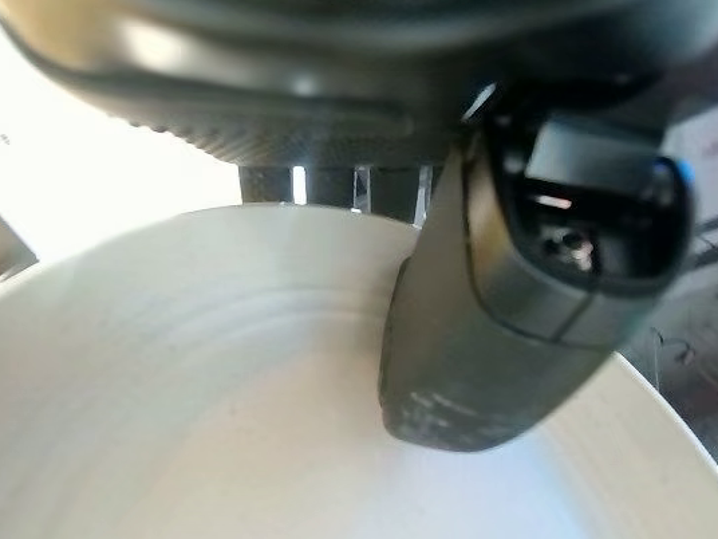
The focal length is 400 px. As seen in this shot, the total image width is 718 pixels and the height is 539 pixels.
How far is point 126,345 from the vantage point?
0.087 m

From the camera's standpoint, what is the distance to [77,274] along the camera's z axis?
78 mm

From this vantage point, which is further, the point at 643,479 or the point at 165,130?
the point at 643,479

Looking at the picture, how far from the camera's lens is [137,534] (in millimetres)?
87

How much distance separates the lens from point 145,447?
0.091 m

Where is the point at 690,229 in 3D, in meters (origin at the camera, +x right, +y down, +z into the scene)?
(0.043, -0.005, 0.052)

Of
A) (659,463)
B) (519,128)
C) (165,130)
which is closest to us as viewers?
(519,128)

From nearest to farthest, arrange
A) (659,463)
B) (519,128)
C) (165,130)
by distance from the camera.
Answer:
1. (519,128)
2. (165,130)
3. (659,463)

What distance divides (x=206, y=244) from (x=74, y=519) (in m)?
0.061

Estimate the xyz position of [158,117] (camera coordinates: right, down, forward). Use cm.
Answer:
(-3.3, -2.5, 6.8)

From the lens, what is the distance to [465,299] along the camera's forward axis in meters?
0.059

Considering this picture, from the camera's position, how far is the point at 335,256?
0.094 m

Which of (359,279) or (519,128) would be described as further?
(359,279)

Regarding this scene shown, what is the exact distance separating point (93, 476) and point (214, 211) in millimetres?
61

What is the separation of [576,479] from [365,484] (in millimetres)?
55

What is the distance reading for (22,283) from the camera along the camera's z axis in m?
0.075

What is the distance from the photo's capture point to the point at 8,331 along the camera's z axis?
0.074 m

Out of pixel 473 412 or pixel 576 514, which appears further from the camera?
pixel 576 514

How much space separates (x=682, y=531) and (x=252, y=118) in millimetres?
131

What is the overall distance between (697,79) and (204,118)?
71 millimetres

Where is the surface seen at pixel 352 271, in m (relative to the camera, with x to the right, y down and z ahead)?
(-0.002, 0.001, 0.096)

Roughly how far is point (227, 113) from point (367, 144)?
2.3 cm

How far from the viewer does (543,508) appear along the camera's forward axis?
0.334ft
